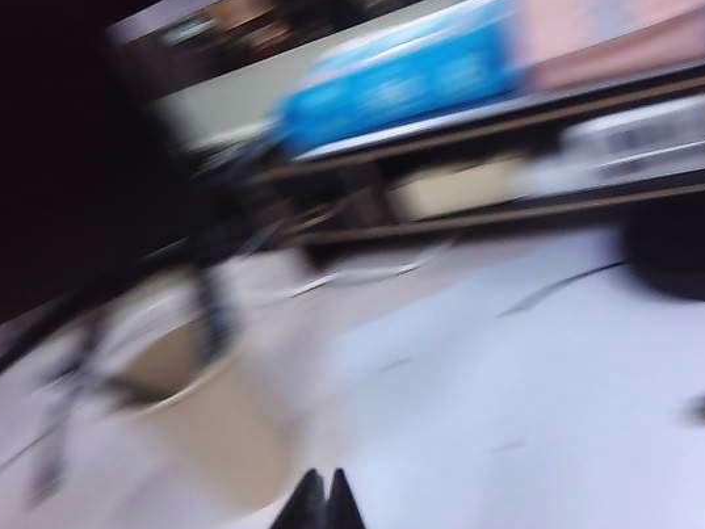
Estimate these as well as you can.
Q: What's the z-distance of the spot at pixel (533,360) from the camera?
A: 34.2cm
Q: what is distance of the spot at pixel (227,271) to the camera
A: 64.5cm
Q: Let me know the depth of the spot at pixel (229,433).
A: 31.2cm
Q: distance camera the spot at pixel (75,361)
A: 60.3cm
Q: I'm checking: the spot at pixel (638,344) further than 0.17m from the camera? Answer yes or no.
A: yes
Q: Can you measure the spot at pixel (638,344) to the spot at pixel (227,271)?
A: 43.7cm
